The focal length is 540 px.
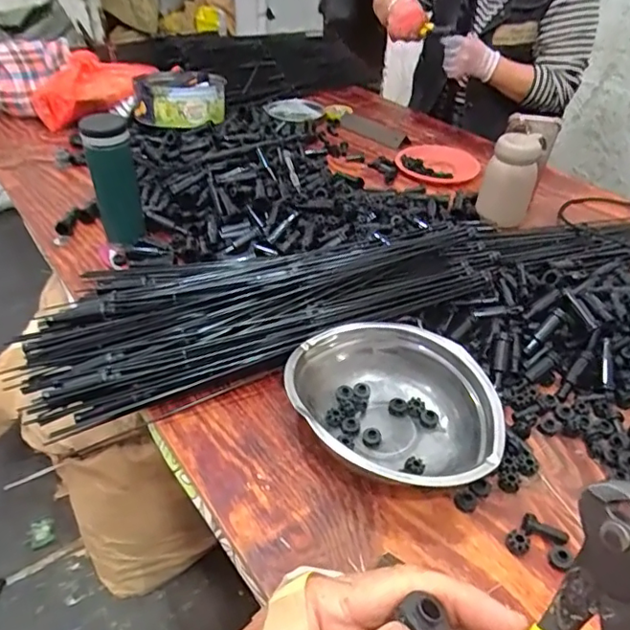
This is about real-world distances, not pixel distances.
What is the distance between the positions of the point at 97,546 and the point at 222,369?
792 millimetres

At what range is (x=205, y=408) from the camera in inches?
22.89

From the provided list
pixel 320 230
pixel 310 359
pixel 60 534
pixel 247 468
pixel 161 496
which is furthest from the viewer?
pixel 60 534

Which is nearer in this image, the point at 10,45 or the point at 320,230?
the point at 320,230

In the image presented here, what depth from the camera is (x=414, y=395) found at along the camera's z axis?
0.60 m

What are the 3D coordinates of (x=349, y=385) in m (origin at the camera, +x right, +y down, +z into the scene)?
(0.039, 0.078, 0.605)

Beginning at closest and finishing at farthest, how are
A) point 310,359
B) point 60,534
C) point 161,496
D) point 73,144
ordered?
1. point 310,359
2. point 161,496
3. point 73,144
4. point 60,534

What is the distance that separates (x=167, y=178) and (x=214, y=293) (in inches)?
16.02

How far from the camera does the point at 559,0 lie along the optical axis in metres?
1.26

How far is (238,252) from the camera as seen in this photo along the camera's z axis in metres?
0.81

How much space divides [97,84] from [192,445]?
984 mm

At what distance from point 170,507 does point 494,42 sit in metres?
1.31

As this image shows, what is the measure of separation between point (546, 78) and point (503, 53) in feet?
0.41

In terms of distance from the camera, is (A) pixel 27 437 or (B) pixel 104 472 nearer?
(B) pixel 104 472

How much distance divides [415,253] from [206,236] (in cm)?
33.1

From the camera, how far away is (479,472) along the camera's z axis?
47.3 centimetres

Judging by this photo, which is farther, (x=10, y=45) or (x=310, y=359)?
(x=10, y=45)

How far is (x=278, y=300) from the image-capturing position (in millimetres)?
635

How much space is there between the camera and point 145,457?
0.98m

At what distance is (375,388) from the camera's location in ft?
2.00

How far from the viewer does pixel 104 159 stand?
1039 mm

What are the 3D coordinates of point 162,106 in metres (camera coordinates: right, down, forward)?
(-0.319, -0.436, 1.136)

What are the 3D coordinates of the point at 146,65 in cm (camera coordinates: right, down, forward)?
(-44.8, -66.1, 143.9)
